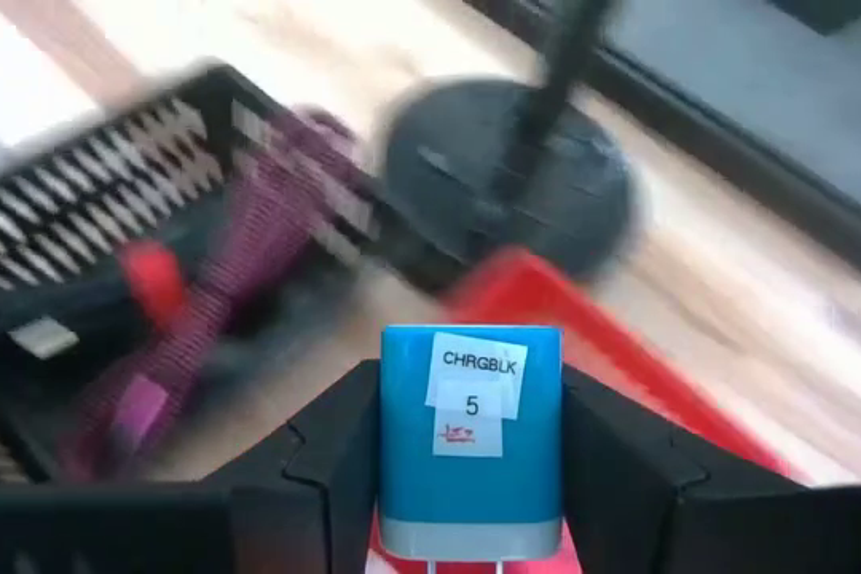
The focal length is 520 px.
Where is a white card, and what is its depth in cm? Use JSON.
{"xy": [469, 359], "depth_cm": 8.7}
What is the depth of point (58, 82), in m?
0.25
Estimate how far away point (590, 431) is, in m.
0.08
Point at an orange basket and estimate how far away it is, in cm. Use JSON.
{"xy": [515, 292], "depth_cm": 17.9}
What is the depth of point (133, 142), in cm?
18.8
